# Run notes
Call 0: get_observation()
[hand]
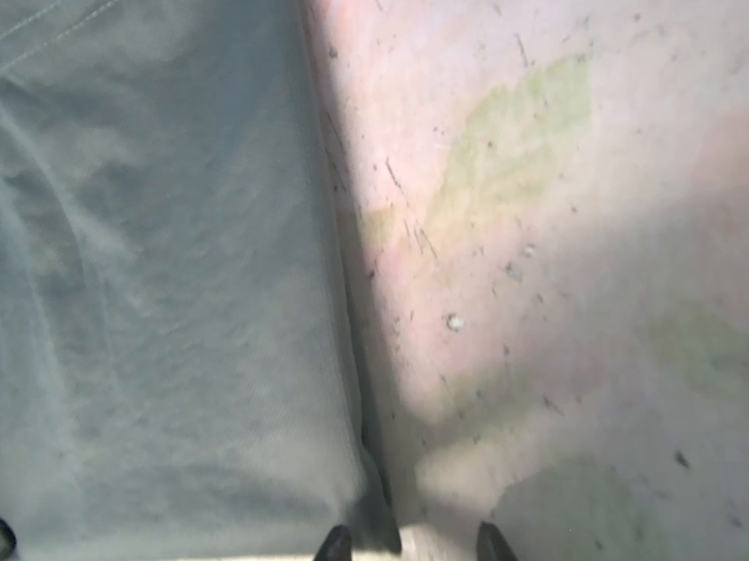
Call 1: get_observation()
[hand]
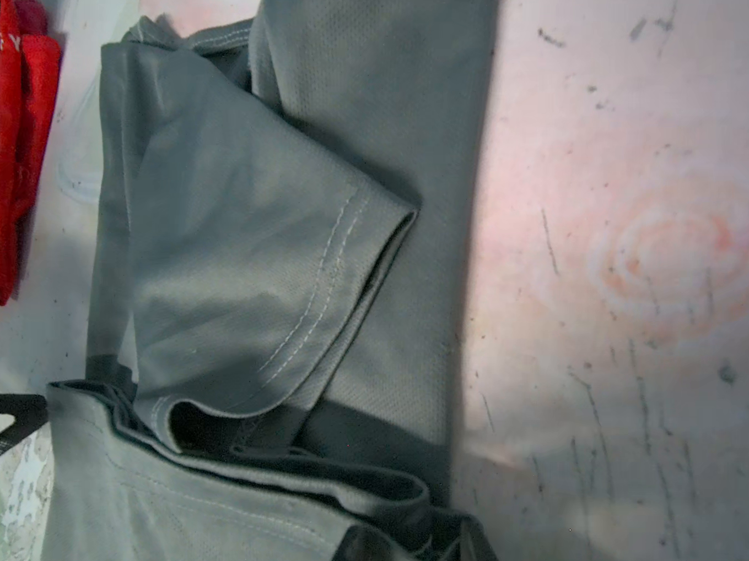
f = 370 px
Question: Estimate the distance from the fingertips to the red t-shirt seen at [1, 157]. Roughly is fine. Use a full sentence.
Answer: The distance from the fingertips to the red t-shirt seen at [1, 157] is 37 cm.

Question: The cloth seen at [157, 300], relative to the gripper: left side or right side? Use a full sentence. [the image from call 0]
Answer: Measured against the claw, the cloth seen at [157, 300] lies left.

